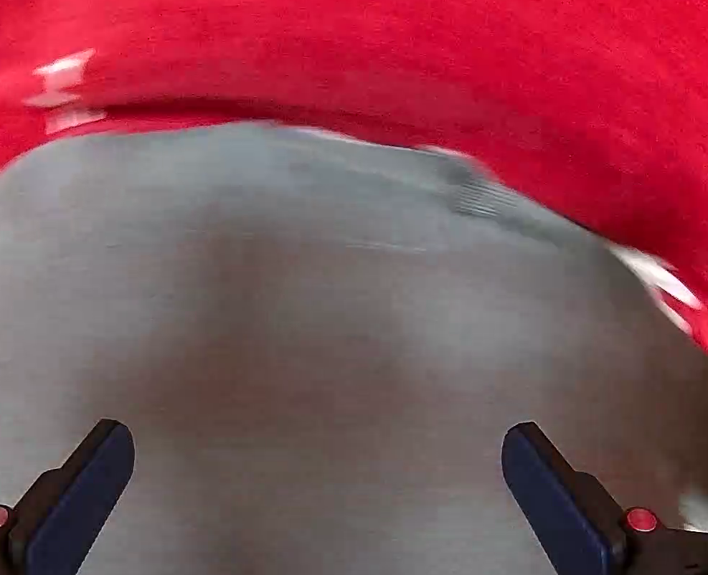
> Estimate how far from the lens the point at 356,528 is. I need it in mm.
150
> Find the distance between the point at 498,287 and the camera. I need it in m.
0.231
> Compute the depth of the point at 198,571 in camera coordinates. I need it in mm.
128
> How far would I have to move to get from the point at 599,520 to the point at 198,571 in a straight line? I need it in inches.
5.2
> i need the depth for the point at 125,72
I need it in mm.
216
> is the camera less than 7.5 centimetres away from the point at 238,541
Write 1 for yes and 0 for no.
0
